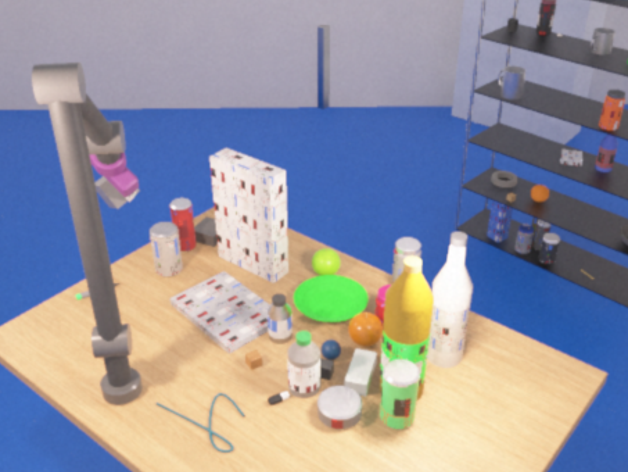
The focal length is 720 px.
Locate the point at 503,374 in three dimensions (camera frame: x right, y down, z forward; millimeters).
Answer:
(388, 282, 1466)

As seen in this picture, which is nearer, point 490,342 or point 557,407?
point 557,407

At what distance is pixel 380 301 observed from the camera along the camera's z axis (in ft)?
5.022

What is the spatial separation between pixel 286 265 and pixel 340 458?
1.856 ft

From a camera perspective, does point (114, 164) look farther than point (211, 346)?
No

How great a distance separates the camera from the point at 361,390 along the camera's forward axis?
4.627 feet

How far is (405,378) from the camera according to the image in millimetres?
1287

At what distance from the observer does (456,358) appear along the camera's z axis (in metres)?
1.475

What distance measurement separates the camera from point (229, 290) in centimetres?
166.9

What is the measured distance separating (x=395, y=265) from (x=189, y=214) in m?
0.531

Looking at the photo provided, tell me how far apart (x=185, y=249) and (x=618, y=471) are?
1507 millimetres

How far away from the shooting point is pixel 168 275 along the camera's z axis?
1.734 metres

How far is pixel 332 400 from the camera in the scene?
53.52 inches

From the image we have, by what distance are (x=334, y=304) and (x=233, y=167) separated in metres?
0.389

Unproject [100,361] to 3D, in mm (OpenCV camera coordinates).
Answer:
(-446, 262, 1498)

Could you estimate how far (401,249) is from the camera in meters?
1.593
